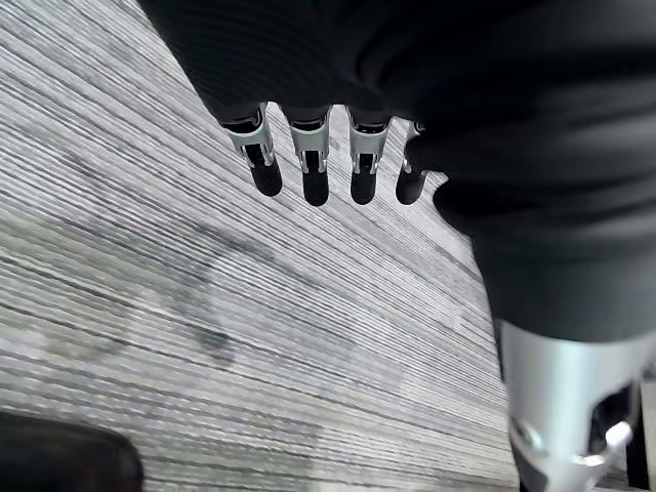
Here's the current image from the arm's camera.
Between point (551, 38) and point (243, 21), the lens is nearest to point (551, 38).
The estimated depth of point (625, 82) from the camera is 4.1 cm.
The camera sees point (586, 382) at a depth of 6.3 cm.
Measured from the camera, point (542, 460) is 7.5 cm away.
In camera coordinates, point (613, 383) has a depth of 6.2 cm.
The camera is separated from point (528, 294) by 6.2 cm.
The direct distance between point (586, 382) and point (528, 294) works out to 2.1 cm.
